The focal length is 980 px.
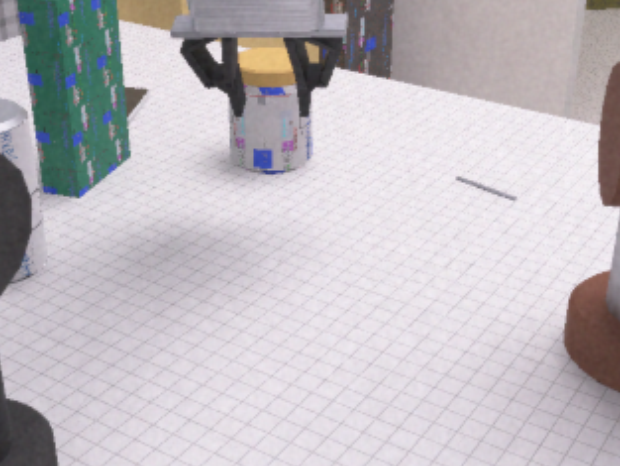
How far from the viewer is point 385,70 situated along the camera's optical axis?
266.8 centimetres

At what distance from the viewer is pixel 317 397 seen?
0.60 metres

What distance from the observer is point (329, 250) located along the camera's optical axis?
0.77m

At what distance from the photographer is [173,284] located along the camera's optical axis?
72.0 centimetres

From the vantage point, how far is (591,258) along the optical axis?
754 mm

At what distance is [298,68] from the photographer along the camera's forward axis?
0.72 m

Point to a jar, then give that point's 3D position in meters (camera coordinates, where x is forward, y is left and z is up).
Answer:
[270, 116], at (0.857, 0.034, 0.102)

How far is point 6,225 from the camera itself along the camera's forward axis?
0.45 meters

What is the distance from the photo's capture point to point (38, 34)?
2.568 ft

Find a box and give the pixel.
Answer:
[76, 80]
